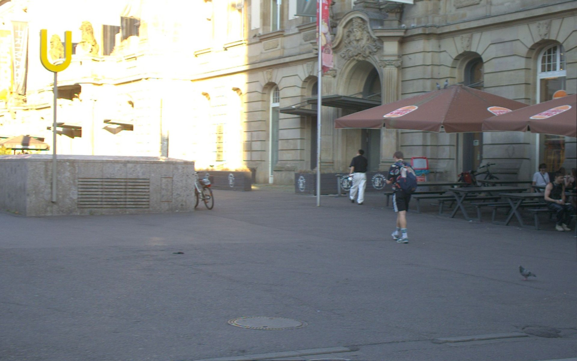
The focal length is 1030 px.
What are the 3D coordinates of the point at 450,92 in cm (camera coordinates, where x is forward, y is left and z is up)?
(2881, -459, 234)

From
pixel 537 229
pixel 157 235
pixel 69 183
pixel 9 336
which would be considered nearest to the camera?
pixel 9 336

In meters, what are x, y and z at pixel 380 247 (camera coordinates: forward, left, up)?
(18.44, -1.67, -1.26)

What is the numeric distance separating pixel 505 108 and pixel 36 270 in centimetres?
1699

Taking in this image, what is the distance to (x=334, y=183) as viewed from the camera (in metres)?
34.8

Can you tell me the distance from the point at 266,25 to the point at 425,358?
4125 cm

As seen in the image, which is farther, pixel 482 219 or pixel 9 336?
pixel 482 219

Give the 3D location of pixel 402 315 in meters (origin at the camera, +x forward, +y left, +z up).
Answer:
(10.83, -1.22, -1.45)

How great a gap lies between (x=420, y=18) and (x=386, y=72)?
3.70m

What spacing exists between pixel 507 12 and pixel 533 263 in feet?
59.4

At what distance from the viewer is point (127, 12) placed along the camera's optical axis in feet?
190

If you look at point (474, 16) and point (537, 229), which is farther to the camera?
point (474, 16)

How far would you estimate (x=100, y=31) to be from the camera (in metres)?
58.1

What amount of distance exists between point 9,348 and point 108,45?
170ft

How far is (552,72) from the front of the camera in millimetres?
31870

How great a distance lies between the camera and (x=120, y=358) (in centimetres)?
806

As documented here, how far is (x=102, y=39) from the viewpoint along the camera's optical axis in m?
58.3

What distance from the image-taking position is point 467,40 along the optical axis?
34869 millimetres

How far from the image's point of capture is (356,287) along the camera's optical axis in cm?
1299

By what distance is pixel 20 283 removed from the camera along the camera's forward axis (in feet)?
40.7

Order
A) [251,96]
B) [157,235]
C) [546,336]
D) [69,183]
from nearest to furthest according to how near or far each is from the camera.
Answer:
[546,336] < [157,235] < [69,183] < [251,96]

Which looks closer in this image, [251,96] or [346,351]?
[346,351]

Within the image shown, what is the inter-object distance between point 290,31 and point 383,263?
1239 inches
